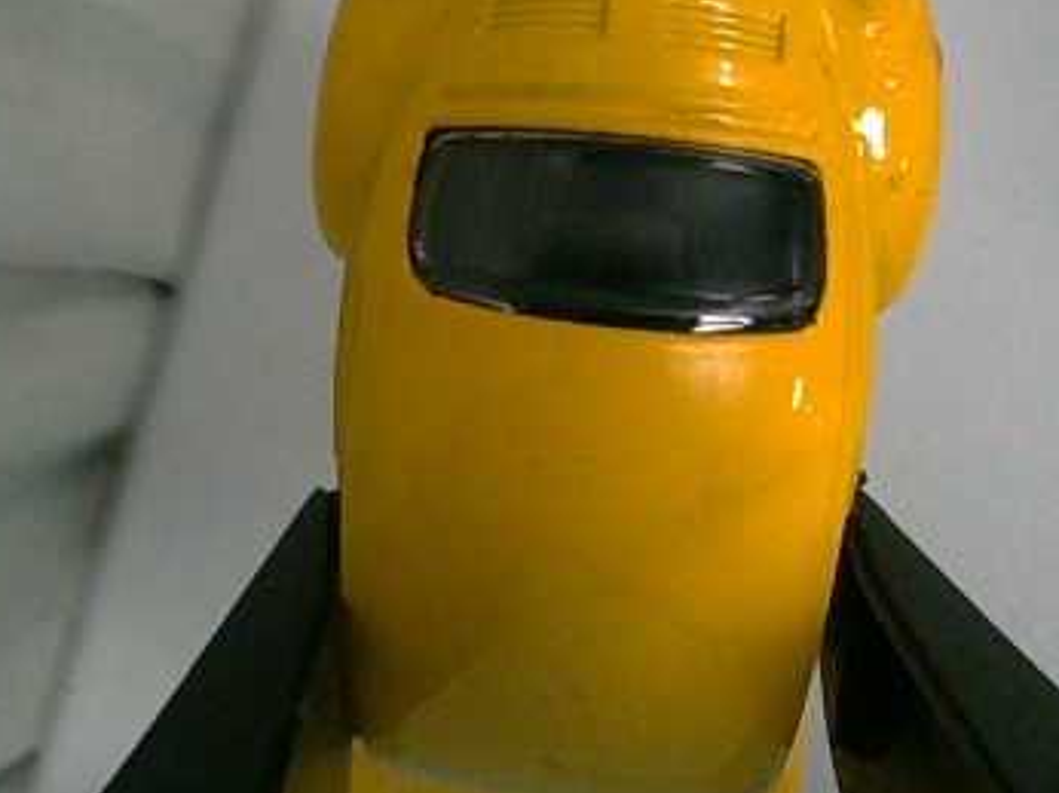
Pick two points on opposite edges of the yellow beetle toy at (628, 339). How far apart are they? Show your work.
Physical size ≈ 3.6 cm
Edges: (344, 322), (873, 355)
Size in pixels = √((873 − 344)² + (355 − 322)²) = 530 px
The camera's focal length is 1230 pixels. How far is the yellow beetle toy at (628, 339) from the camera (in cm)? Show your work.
Depth = focal length × physical size / size in pixels = 1230 × 3.6 / 530 = 8.4 cm
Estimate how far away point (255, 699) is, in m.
0.071
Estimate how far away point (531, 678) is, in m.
0.081
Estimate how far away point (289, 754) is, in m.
0.068
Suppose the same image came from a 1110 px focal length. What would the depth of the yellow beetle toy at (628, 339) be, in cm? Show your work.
Depth = focal length × physical size / size in pixels = 1110 × 3.6 / 530 = 7.5 cm
